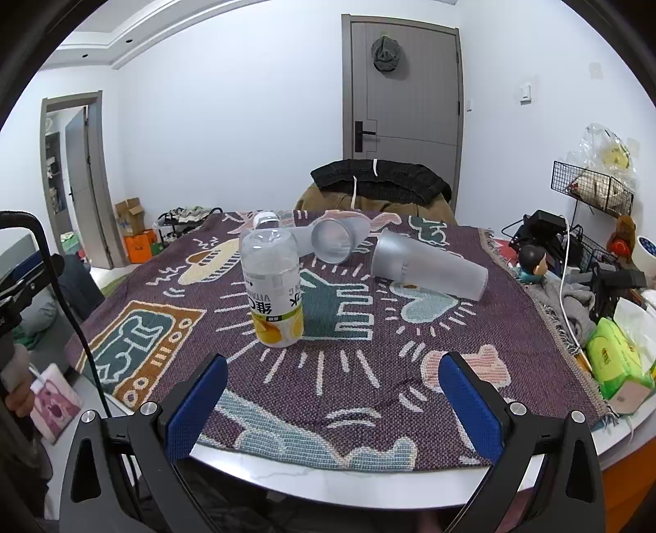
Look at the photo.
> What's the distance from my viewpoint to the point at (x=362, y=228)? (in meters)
0.53 meters
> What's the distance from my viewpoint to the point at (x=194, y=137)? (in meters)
1.65 meters
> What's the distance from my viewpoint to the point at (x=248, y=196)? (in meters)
1.91 meters
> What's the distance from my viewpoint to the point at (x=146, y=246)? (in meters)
2.08 meters
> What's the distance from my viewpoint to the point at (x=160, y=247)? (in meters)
2.01 meters
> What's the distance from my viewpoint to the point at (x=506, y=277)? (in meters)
0.42 meters
